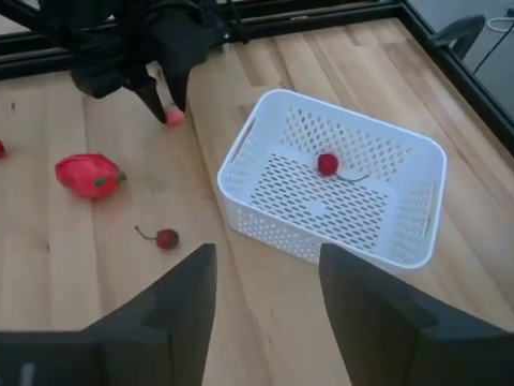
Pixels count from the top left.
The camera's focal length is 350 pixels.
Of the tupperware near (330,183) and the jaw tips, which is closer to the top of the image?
the tupperware near (330,183)

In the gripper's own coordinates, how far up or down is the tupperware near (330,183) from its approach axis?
down by 2.9 inches

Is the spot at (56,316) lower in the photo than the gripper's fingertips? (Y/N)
Y

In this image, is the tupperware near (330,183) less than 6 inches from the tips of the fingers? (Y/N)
N

